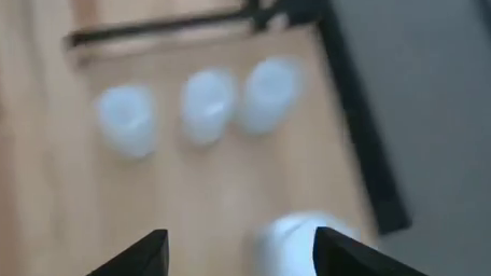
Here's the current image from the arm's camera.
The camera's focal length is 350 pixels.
Q: Hey, how wide's the white bottle at (209, 90)? (Unit: mm) Roughly is fine. Just the number.
A: 33
Q: Let me know the depth of the white cap at (274, 81). (Unit: mm) Roughly is fine. Just the number.
A: 225
Q: Range to the white bottle at (209, 90)? (Unit: mm) Roughly is fine. Just the number.
A: 224
